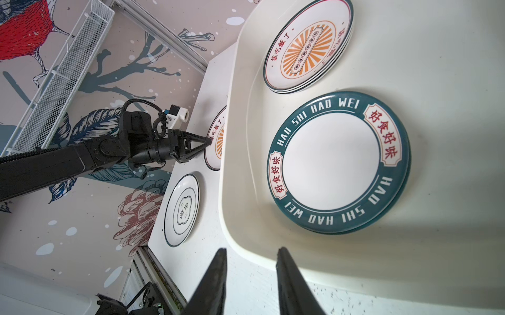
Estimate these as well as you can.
**Question:** Would you say the cream plastic bin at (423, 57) is less than 200 millimeters from the gripper's fingertips? Write 1 for yes and 0 for no.
**Answer:** 0

